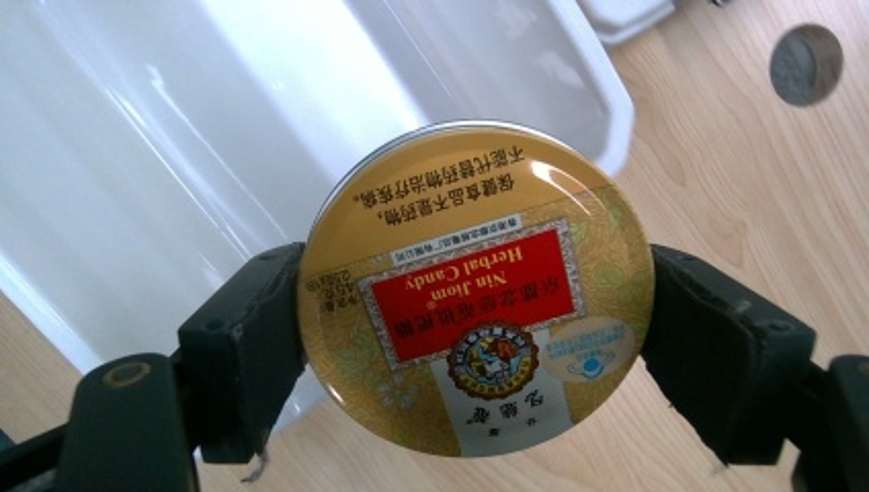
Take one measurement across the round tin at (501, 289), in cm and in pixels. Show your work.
Physical size ≈ 6.0 cm
Endpoints: (300, 289), (652, 289)
Size in pixels = 652 - 300 = 352 px
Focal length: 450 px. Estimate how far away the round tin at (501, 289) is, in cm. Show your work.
Depth = focal length × physical size / size in pixels = 450 × 6.0 / 352 = 7.7 cm
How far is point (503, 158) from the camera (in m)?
0.069
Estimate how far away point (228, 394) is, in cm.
6.4
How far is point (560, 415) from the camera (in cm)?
8.2
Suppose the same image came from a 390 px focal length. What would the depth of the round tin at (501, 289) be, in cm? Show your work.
Depth = focal length × physical size / size in pixels = 390 × 6.0 / 352 = 6.6 cm
